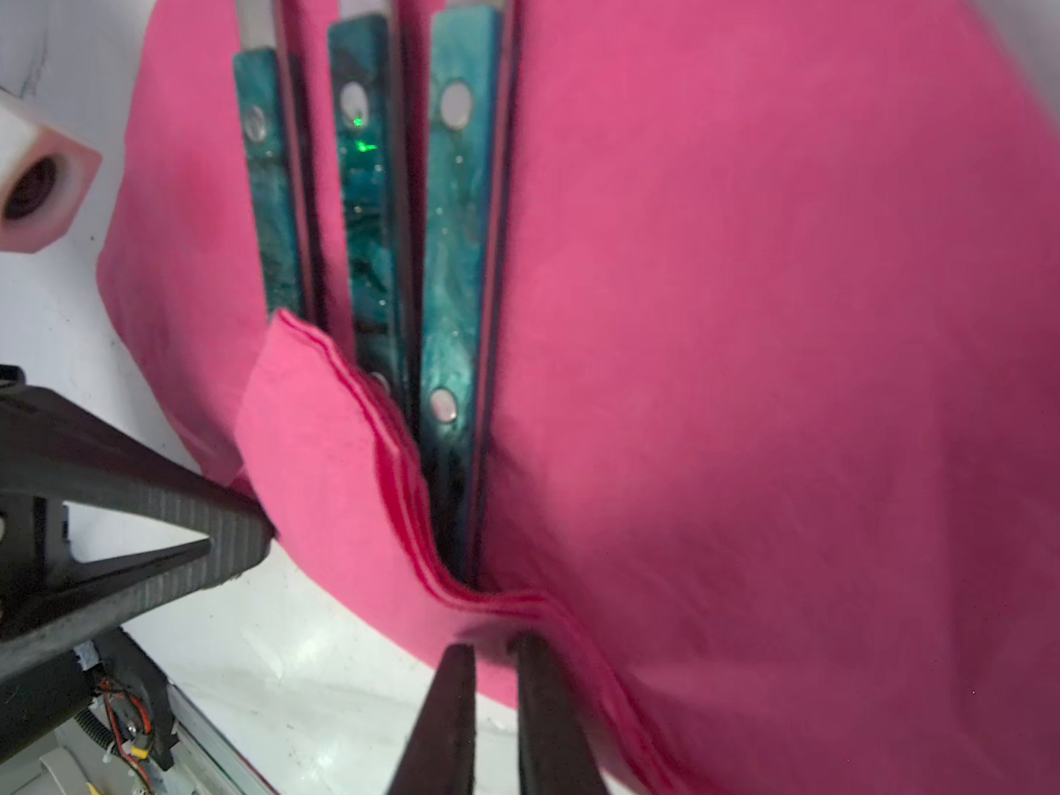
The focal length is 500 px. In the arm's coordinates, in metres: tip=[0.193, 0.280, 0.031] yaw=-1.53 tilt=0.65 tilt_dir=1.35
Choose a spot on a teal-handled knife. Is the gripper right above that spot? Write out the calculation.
Teal-handled knife: pixel (466, 83)
Spot straight below the gripper: (490, 658)
Offset right in the picture ≈ -0.005 m
Offset up in the picture ≈ 0.093 m
Picture right, in the arm's axes = (cos(yaw), sin(yaw)) = (cos(-1.53), sin(-1.53)) = (0.041, -0.999)
Picture up, in the arm's axes = (-sin(yaw), cos(yaw)) = (0.999, 0.041)
Move = offset right × picture right + offset up × picture up = -0.005 × (0.041, -0.999) + 0.093 × (0.999, 0.041) = (0.093, 0.009) m
Goal = tip + move = (0.193, 0.280) + (0.093, 0.009) = (0.286, 0.289) m
Distance to move = √(0.093² + 0.009²) = 0.093 m
Lined up (within 0.02 m)? 0.093 ≥ 0.02, so no
